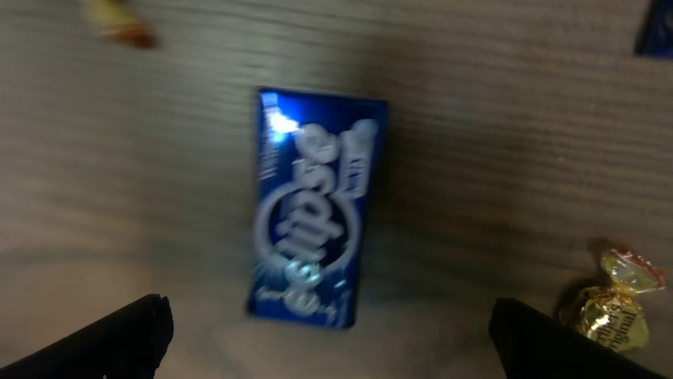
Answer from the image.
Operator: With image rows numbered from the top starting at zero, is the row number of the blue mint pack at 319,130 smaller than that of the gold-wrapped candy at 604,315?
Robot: yes
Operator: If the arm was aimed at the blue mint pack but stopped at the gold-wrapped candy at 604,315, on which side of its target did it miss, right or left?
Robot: right
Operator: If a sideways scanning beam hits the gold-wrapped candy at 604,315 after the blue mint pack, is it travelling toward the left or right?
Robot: right
